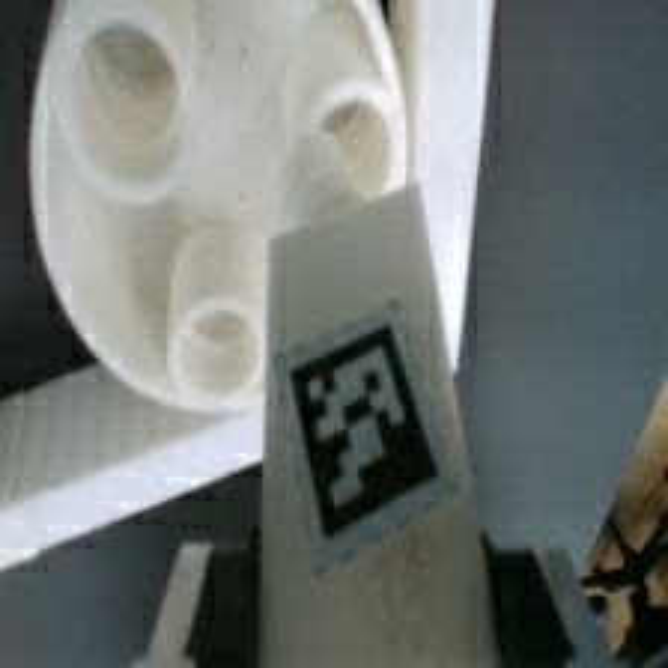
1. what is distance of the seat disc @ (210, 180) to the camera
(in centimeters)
15.1 centimeters
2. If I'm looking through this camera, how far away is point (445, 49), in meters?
0.125 meters
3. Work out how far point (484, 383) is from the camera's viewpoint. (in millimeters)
252 millimeters
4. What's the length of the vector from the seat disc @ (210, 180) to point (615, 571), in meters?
2.583 meters
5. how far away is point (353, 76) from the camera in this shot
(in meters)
0.124 meters
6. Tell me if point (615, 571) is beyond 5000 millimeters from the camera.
No
